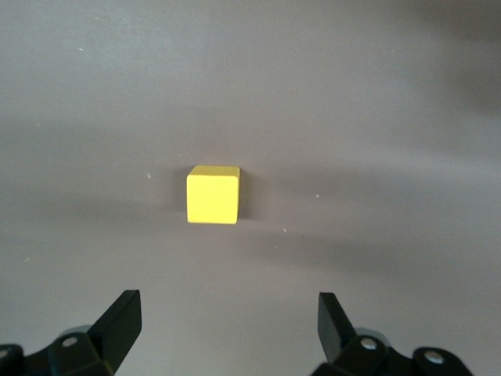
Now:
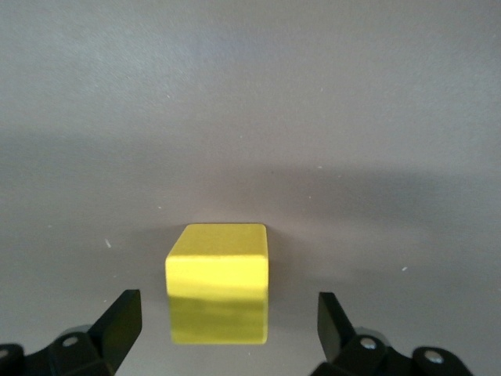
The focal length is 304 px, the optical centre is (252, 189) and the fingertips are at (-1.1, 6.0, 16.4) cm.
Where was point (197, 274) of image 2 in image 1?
[202, 185]
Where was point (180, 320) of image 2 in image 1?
[193, 209]
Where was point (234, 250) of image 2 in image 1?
[221, 173]
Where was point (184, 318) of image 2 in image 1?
[195, 208]
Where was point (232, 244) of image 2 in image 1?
[220, 172]
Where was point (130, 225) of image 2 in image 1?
[162, 165]
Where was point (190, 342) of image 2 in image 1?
[197, 220]
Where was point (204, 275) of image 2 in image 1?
[206, 185]
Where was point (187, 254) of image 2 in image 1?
[197, 174]
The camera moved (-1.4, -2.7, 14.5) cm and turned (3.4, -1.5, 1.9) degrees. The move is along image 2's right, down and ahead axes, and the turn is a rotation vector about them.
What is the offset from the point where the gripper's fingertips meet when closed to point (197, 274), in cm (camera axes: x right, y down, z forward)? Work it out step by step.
In image 1: (202, 185)
Lens distortion: small
With the camera's turn undone = (202, 185) rotated by (-3.4, 1.5, -1.9) degrees = (210, 205)
Shift in y = 205 - 274 = -69 px
Pixels from centre = 205 - 189 = 16 px
Depth = (focal length * move down - pixels from centre * move ahead) / shift = (304 * (-2.7) - 16 * 14.5) / (-69) = (-820.8 - 232) / (-69) = -1052.8 / (-69) = 15.3 cm
Right of the camera = (x - centre x) * depth / focal length = (197 - 252) * 15.3 / 304 = -2.8 cm
Down from the camera = (y - centre y) * depth / focal length = (274 - 189) * 15.3 / 304 = 4.3 cm
From the fingertips = (right, down, depth) - fingertips = (-2.8, 4.3, 15.3) - (-1.1, 6.0, 16.4) = (-1.7, -1.7, -1.1) cm
Between the fingers? no
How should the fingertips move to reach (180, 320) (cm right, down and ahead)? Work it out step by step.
In image 1: (193, 209)
Lens distortion: small
With the camera's turn undone = (193, 209) rotated by (-3.4, 1.5, -1.9) degrees = (202, 229)
Shift in y = 229 - 320 = -91 px
Pixels from centre = 229 - 189 = 40 px
Depth = (focal length * move down - pixels from centre * move ahead) / shift = (304 * (-2.7) - 40 * 14.5) / (-91) = (-820.8 - 580) / (-91) = -1400.8 / (-91) = 15.4 cm
Right of the camera = (x - centre x) * depth / focal length = (180 - 252) * 15.4 / 304 = -3.6 cm
Down from the camera = (y - centre y) * depth / focal length = (320 - 189) * 15.4 / 304 = 6.6 cm
From the fingertips = (right, down, depth) - fingertips = (-3.6, 6.6, 15.4) - (-1.1, 6.0, 16.4) = (-2.5, 0.6, -1.0) cm
Between the fingers? maybe
